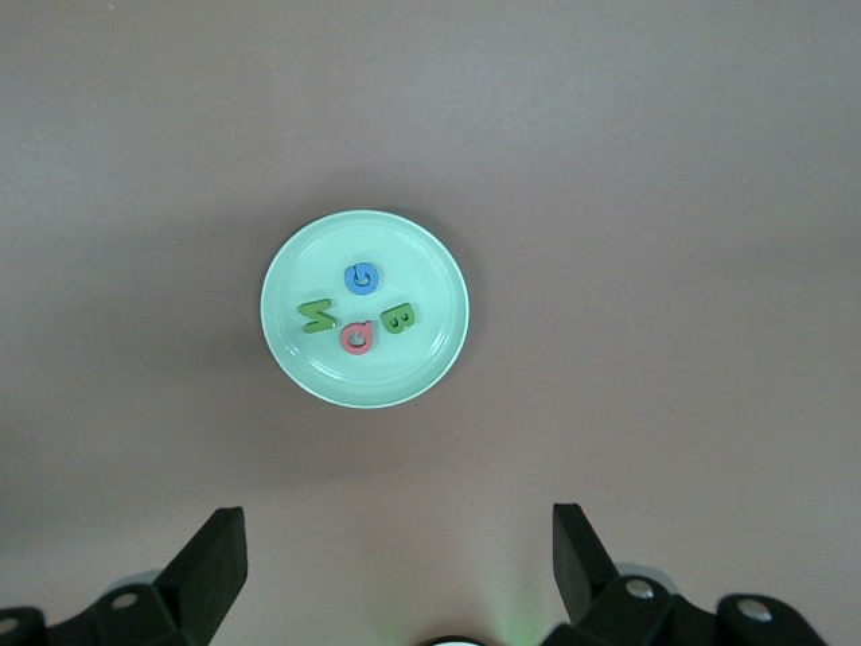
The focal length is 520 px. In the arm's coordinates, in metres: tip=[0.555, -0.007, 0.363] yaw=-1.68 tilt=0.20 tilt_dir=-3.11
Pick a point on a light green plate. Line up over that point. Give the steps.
Light green plate: at (420, 275)
Going straight down, the gripper lands at: (408, 272)
Error right in the picture ≈ 0.012 m
Error up in the picture ≈ -0.004 m
Picture right, in the arm's axes = (cos(yaw), sin(yaw)) = (cos(-1.68), sin(-1.68)) = (-0.109, -0.994)
Picture up, in the arm's axes = (-sin(yaw), cos(yaw)) = (0.994, -0.109)
Move = error right · picture right + error up · picture up = 0.012 · (-0.109, -0.994) + (-0.004) · (0.994, -0.109) = (-0.005, -0.011) m
New position = tip + move = (0.555, -0.007) + (-0.005, -0.011) = (0.550, -0.018) m
Distance to move = √((-0.005)² + (-0.011)²) = 0.012 m
Lined up before the move (within 0.02 m)? 0.012 < 0.02, so yes
